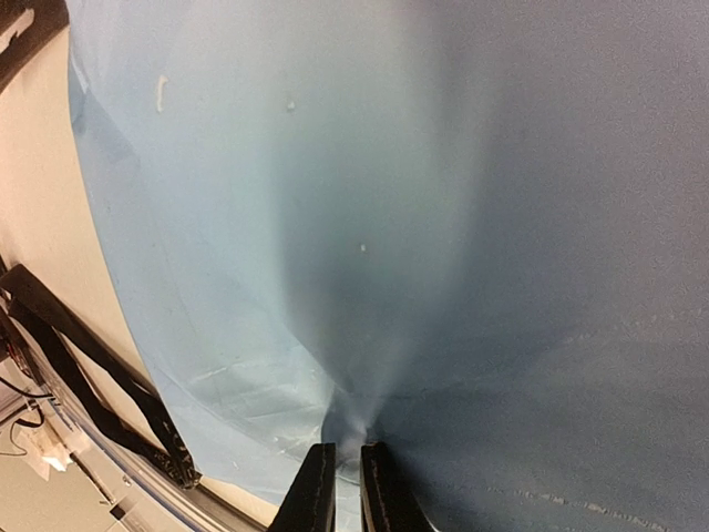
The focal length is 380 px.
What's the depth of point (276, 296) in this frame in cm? 8.6 centimetres
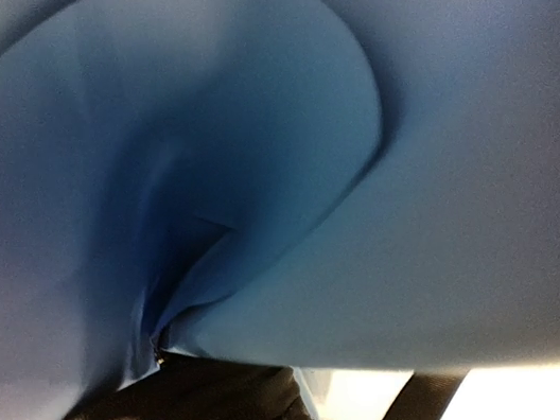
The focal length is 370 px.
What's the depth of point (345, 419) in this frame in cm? 24.1 centimetres
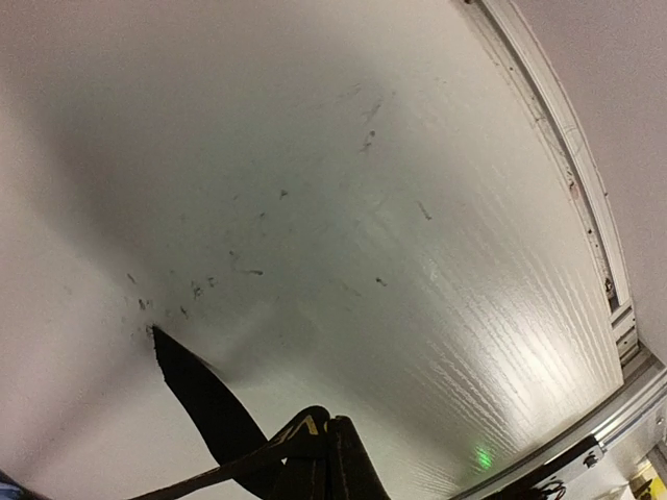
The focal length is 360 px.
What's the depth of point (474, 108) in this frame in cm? 10.6 centimetres
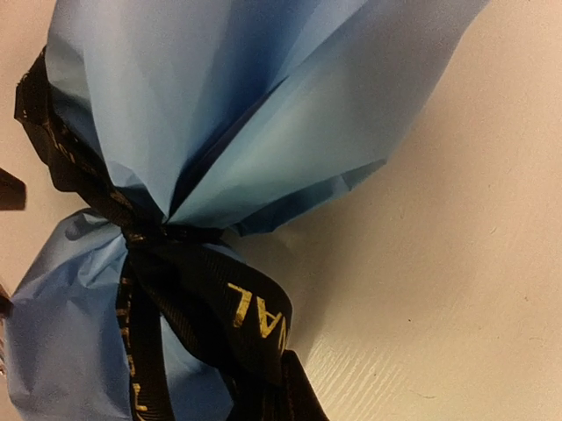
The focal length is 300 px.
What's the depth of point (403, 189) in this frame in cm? 13.0 centimetres
